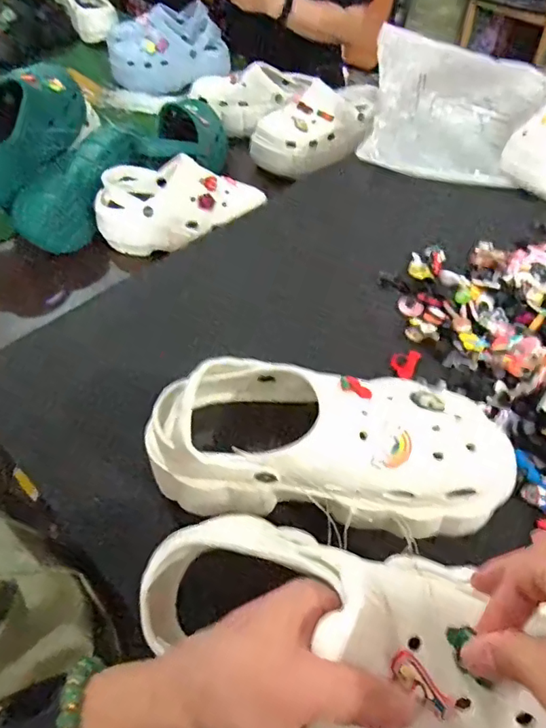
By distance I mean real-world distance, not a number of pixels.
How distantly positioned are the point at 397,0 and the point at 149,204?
1143mm

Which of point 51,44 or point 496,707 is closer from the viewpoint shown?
point 496,707

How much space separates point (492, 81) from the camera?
2.770 ft

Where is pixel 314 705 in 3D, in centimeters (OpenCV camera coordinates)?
(1.8, 14.6, 22.7)

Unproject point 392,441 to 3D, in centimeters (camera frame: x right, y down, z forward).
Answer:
(8.2, 5.3, 36.5)

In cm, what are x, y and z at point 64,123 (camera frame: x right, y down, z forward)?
(-30.2, -34.7, 76.8)

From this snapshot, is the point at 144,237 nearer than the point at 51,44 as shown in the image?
Yes

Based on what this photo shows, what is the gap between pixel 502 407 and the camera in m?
0.476

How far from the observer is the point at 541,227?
679 millimetres

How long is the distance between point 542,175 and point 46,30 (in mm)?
1188

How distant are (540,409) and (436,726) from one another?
0.949 ft

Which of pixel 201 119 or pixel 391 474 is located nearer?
pixel 391 474

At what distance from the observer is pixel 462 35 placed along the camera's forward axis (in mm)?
2381

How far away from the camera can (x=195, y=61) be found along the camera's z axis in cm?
114.9

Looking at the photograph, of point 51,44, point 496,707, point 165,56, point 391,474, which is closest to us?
point 496,707

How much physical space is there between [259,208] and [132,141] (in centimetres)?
26.7

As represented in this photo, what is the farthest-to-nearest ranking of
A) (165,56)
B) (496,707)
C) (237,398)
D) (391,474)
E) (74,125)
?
(165,56), (74,125), (237,398), (391,474), (496,707)

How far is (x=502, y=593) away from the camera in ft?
0.833

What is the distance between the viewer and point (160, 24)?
45.14 inches

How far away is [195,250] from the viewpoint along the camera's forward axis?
668 millimetres

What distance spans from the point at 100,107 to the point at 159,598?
1.080 metres

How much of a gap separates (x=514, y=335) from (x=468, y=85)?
0.522 m

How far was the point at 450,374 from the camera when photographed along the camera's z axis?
51.6 cm
